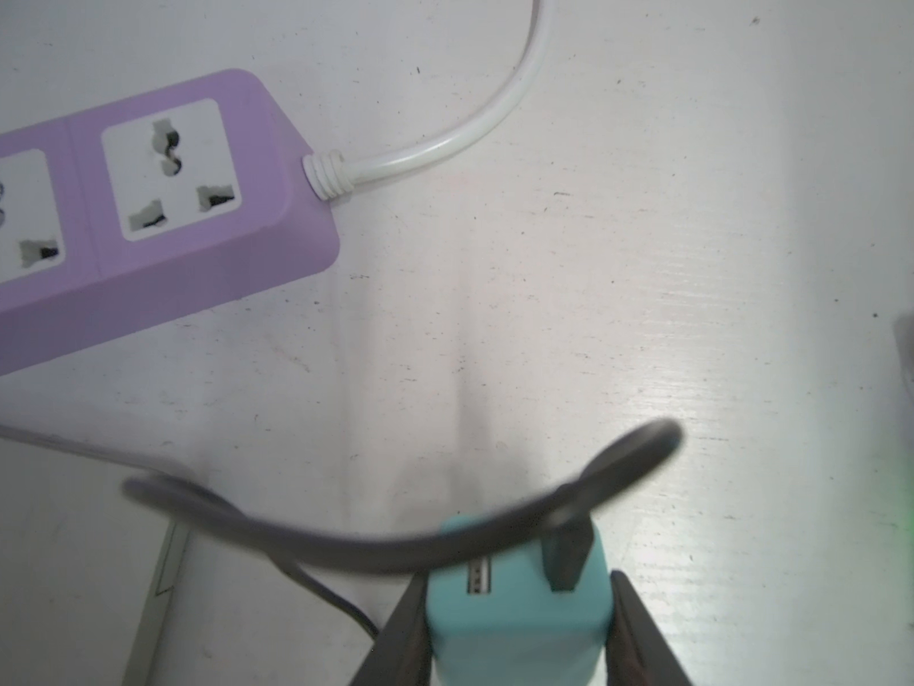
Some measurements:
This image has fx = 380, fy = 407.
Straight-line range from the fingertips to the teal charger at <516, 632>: 2.1 cm.
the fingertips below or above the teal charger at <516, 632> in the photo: Above.
